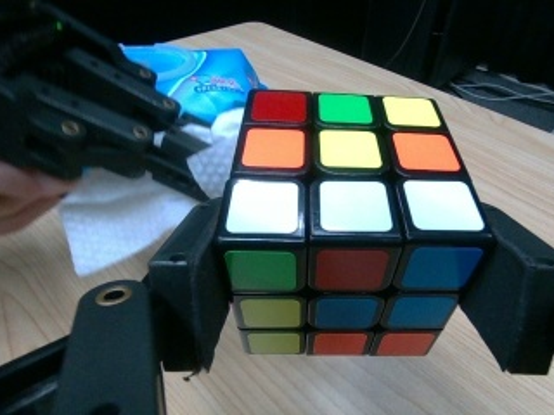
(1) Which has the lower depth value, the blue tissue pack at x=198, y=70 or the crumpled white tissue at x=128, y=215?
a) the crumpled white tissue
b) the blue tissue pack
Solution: a
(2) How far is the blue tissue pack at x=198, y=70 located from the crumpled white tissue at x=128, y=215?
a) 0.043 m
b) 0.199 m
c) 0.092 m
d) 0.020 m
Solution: b
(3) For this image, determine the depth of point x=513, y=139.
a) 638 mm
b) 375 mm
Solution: b
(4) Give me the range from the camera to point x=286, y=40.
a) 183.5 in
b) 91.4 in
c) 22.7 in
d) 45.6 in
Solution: c
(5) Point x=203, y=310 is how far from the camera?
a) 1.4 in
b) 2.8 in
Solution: b
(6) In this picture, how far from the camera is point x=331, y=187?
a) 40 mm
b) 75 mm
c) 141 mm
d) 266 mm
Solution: b
